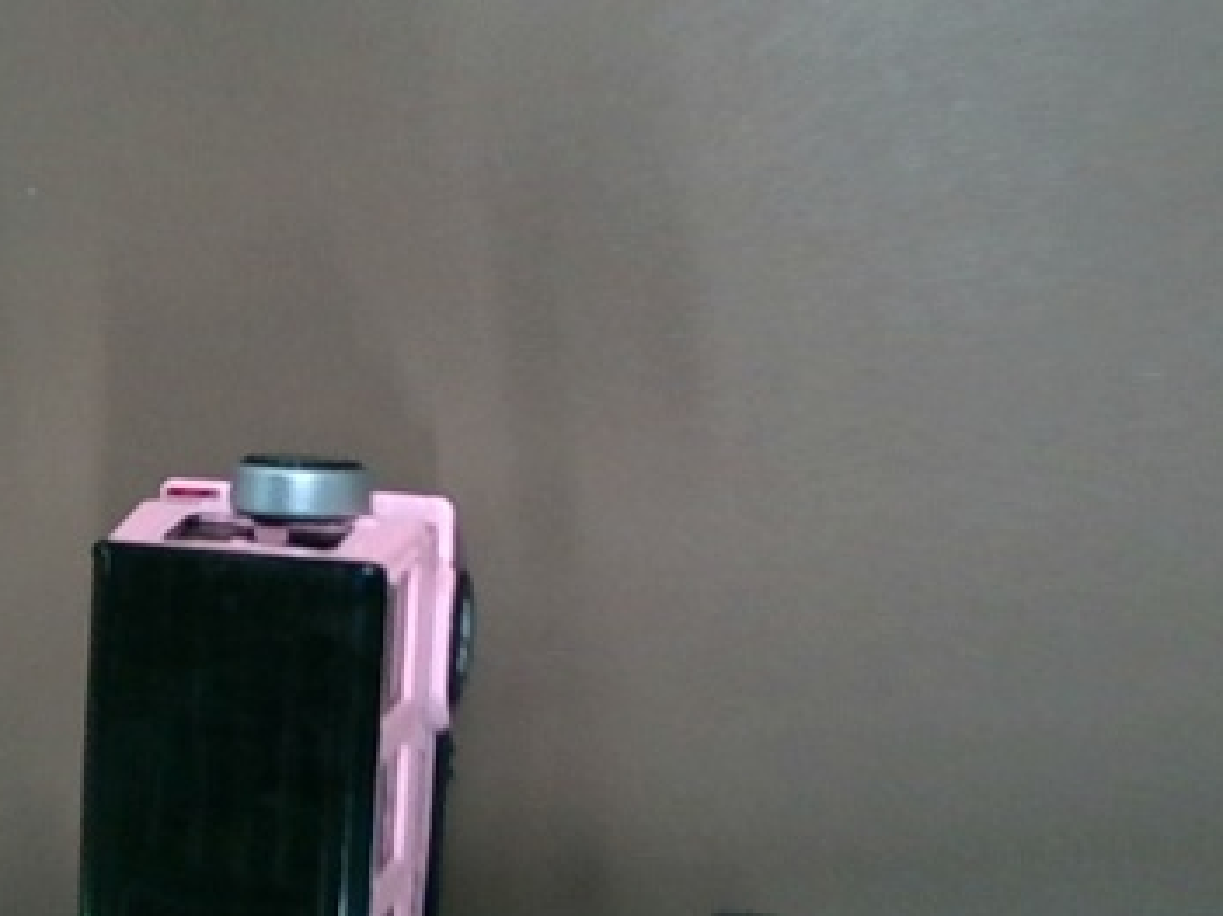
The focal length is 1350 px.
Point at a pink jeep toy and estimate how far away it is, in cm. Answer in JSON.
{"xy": [280, 611], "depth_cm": 17.2}
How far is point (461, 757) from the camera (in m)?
0.229
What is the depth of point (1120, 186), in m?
0.210
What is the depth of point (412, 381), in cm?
22.8
